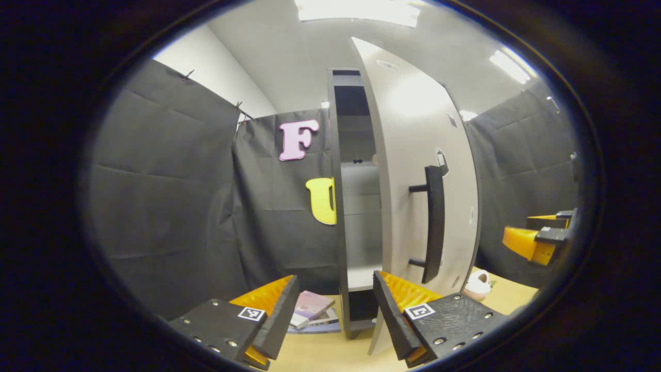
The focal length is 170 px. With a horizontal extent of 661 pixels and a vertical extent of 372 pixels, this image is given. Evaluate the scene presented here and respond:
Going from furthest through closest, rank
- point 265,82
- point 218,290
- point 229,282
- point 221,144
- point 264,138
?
1. point 265,82
2. point 264,138
3. point 221,144
4. point 229,282
5. point 218,290

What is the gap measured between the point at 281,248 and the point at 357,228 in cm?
54.3

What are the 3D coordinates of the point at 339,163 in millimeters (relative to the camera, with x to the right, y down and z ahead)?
(18, -53, 313)

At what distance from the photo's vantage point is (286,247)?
36.39 inches

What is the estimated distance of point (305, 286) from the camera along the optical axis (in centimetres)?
88.6

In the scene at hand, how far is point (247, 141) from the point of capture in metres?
1.100

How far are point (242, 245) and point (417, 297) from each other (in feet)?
3.597

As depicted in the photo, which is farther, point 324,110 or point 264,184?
point 324,110

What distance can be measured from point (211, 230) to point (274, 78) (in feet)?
8.799

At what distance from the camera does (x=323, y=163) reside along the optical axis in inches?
42.27

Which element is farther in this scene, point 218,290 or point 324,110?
point 324,110

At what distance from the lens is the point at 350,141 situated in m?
0.659

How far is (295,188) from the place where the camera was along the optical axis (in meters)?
1.016

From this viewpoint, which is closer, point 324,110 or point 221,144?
point 221,144

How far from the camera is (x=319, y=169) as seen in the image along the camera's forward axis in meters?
1.060

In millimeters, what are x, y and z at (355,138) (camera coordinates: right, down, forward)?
(105, -238, 660)

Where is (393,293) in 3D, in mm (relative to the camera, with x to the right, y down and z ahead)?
(46, 87, 91)

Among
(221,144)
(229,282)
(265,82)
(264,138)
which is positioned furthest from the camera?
(265,82)

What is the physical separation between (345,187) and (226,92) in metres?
1.987

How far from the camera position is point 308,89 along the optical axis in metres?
2.475

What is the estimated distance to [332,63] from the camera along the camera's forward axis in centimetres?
177.8

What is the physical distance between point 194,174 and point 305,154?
0.735 m

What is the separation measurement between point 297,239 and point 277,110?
3.344 metres
